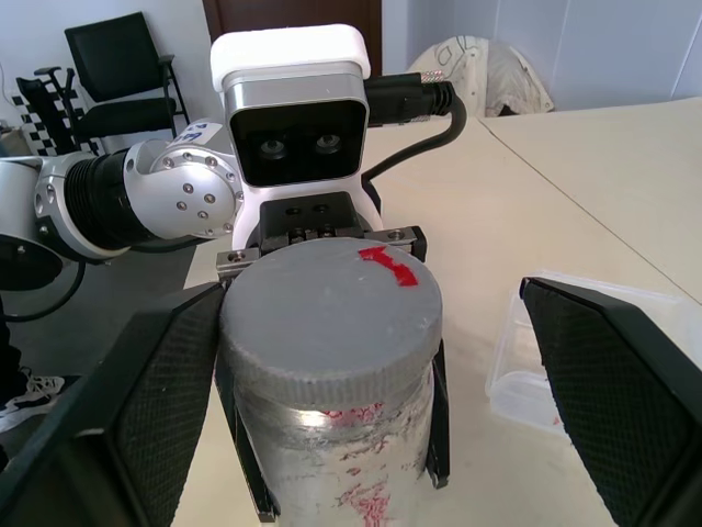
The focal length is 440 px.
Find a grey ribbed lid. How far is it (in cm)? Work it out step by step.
Location: (325, 332)
Edge pixels: (221, 323), (440, 323)
Span in pixels = 440 - 221 = 219 px
Physical span ≈ 4.5 cm
Distance from the camera = focal length * physical span / span in pixels = 440 * 4.5 / 219 = 9.0 cm
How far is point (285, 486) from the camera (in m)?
0.099
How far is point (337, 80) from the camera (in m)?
0.126
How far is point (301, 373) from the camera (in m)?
0.077
